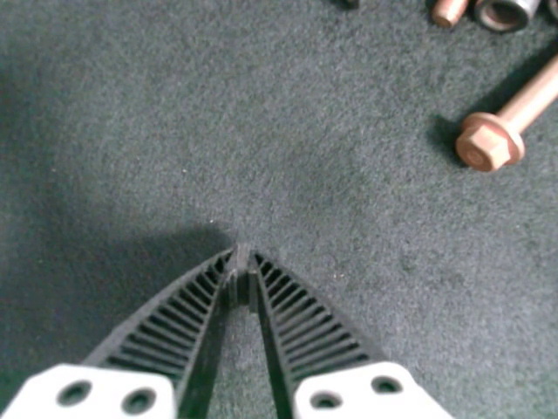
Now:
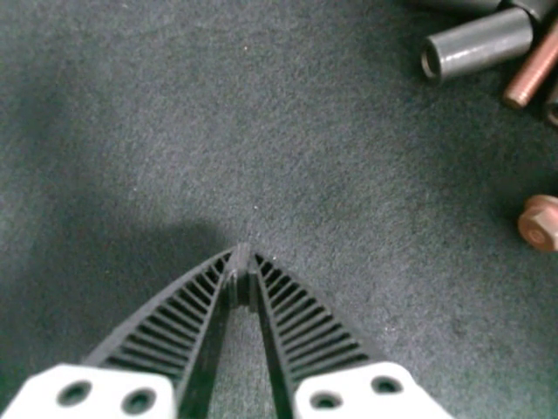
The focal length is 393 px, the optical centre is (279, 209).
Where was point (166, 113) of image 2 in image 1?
[75, 83]
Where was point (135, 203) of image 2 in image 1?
[58, 185]
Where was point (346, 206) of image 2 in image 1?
[279, 156]
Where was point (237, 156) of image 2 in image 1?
[158, 119]
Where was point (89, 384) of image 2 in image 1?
on the gripper
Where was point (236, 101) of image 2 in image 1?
[148, 58]
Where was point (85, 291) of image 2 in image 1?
[23, 284]
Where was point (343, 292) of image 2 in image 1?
[287, 246]
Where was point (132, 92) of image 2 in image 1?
[35, 65]
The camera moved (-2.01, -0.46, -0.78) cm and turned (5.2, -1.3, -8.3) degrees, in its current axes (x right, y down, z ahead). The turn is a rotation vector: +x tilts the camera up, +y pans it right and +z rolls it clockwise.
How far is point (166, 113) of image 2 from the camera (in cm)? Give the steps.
Same point in image 1: (75, 83)
Lens distortion: small
Without the rotation = (75, 83) rotated by (-5.2, 1.3, 8.3) degrees = (108, 96)
Shift in x = 108 - 166 = -58 px
Pixels from centre = 108 - 279 = -171 px
Depth = (focal length × move right - pixels from centre × move ahead) / shift = (393 × (-2.01) - (-171) × (-0.78)) / (-58) = (-789.93 - 133.38) / (-58) = -923.31 / (-58) = 15.9 cm
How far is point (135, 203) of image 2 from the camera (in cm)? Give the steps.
Same point in image 1: (58, 185)
Lens distortion: small
Without the rotation = (58, 185) rotated by (-5.2, 1.3, 8.3) degrees = (74, 190)
Shift in x = 74 - 135 = -61 px
Pixels from centre = 74 - 279 = -205 px
Depth = (focal length × move right - pixels from centre × move ahead) / shift = (393 × (-2.01) - (-205) × (-0.78)) / (-61) = (-789.93 - 159.9) / (-61) = -949.83 / (-61) = 15.6 cm
